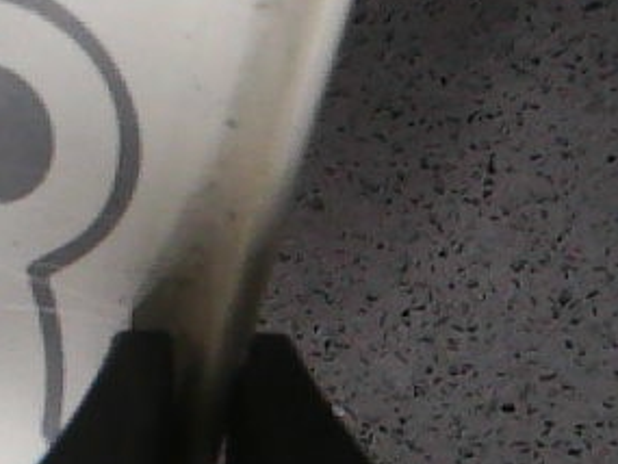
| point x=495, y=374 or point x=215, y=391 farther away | point x=495, y=374 |
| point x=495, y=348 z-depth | 251 mm |
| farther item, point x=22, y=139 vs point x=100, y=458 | point x=22, y=139 |
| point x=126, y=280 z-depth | 124 mm |
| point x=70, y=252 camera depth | 125 mm |
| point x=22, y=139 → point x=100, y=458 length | 47 mm |
